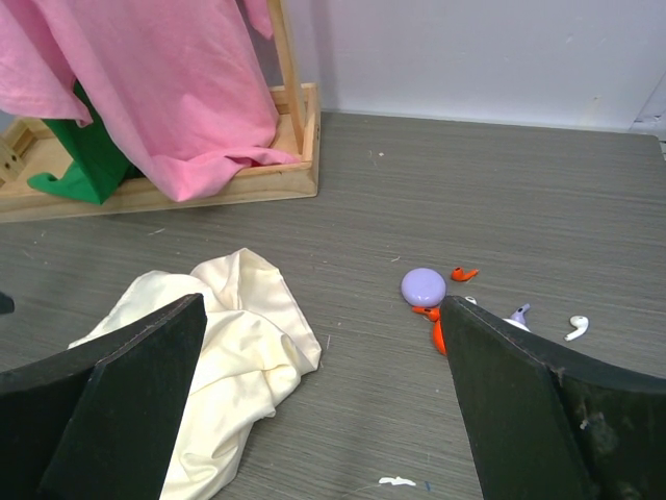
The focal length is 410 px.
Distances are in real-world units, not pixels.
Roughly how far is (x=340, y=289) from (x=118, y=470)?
0.40 metres

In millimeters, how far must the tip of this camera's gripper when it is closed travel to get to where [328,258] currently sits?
370

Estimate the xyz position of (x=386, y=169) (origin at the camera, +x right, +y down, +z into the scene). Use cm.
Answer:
(8.9, -12.8, 61.5)

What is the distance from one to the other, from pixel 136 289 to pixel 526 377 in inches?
16.08

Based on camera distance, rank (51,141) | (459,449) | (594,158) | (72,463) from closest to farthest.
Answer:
1. (72,463)
2. (459,449)
3. (594,158)
4. (51,141)

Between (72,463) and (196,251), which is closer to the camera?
(72,463)

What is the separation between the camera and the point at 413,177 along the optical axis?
23.53 inches

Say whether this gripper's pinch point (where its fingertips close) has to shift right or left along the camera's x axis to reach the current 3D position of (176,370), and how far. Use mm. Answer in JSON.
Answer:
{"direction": "left", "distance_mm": 43}

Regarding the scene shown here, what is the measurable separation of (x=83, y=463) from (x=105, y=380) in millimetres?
15

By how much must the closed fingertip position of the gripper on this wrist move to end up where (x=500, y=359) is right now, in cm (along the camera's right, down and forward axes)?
(4.4, 0.8, -5.1)

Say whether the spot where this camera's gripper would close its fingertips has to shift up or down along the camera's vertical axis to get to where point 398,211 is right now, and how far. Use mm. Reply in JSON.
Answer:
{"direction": "up", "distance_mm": 76}

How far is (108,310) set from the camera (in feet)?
1.66

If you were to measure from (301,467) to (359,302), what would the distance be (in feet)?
0.60

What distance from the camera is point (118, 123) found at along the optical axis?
0.44 metres

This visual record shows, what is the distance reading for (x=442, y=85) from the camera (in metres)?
0.67

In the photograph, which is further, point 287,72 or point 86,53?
point 287,72

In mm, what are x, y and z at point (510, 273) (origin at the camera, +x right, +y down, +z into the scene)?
(213, 22, 474)

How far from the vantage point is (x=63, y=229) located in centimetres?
61.2

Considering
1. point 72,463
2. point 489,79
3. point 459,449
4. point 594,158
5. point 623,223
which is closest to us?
point 72,463

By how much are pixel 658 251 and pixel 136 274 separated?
2.104 feet

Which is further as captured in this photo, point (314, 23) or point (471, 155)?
point (314, 23)

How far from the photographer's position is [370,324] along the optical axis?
0.45 m

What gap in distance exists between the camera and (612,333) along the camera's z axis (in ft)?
1.36

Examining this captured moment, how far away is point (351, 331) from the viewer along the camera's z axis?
451 mm

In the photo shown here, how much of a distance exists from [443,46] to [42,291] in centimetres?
67.4

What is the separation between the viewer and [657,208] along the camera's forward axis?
0.51 meters

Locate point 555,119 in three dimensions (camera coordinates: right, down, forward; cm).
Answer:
(36.4, -21.6, 64.7)
